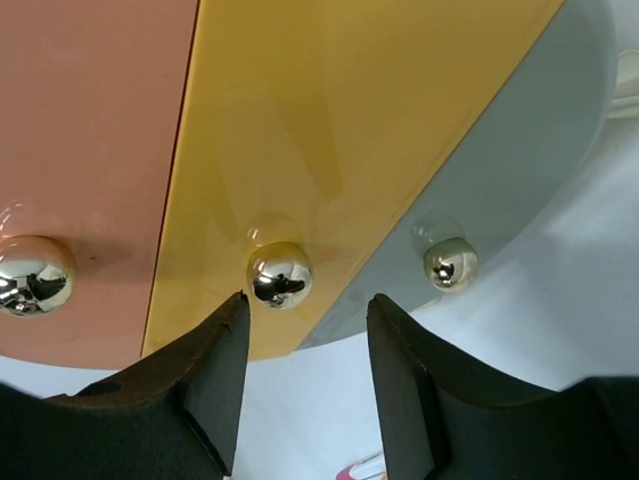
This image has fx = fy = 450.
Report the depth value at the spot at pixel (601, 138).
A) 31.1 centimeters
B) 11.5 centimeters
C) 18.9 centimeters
C
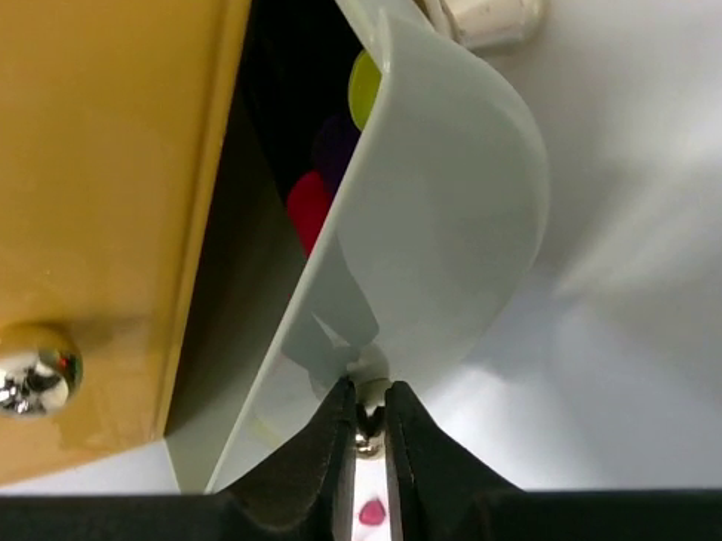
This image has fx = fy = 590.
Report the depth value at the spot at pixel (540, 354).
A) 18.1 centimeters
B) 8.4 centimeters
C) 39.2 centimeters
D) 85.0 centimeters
A
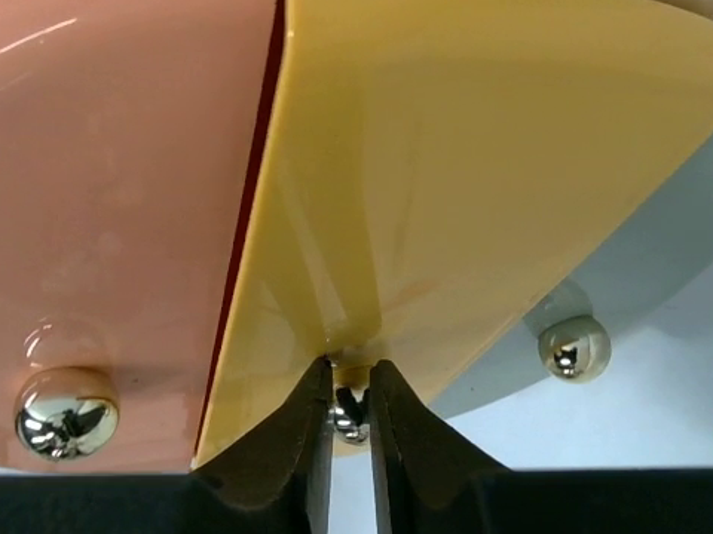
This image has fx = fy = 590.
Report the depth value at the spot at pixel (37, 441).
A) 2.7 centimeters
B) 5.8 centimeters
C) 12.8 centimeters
C
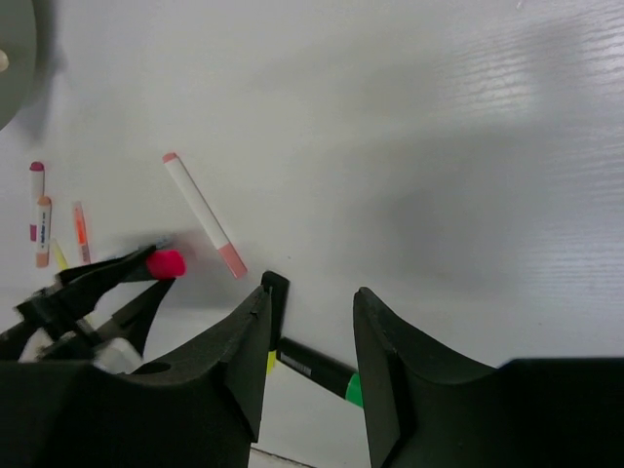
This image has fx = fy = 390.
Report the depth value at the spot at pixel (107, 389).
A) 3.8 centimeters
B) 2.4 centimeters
A
